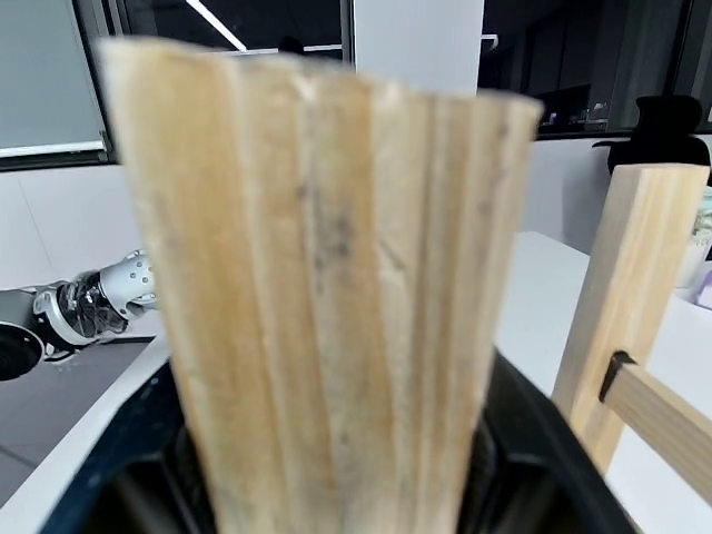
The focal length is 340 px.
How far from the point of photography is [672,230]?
134 millimetres

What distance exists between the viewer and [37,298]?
0.317 meters

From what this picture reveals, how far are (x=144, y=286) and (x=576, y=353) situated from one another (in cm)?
34.0

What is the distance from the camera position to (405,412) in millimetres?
61

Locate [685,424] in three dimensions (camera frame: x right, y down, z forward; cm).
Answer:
(12.8, 5.2, 12.6)

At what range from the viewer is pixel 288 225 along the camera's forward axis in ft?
0.176

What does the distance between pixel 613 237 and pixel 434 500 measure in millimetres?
132

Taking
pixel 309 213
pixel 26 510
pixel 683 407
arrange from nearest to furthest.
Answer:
pixel 309 213 → pixel 683 407 → pixel 26 510

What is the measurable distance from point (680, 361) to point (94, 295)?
0.614m

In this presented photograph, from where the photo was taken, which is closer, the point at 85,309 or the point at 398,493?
the point at 398,493

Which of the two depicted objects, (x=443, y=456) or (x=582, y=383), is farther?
(x=582, y=383)

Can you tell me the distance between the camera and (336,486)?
0.206 feet

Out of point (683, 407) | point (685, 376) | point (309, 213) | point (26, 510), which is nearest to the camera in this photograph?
point (309, 213)

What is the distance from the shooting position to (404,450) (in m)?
0.062

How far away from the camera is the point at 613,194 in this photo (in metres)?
0.137

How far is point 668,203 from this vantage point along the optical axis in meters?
0.130

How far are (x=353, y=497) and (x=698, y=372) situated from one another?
1.554 ft

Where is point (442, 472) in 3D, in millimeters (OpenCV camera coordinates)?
(18, 35, 64)

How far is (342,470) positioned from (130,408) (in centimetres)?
4.1

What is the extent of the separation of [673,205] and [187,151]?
0.171 meters

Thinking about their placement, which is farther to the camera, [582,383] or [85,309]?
[85,309]

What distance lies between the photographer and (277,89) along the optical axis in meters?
0.048

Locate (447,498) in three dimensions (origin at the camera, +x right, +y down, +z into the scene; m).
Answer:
(0.020, 0.041, 0.065)
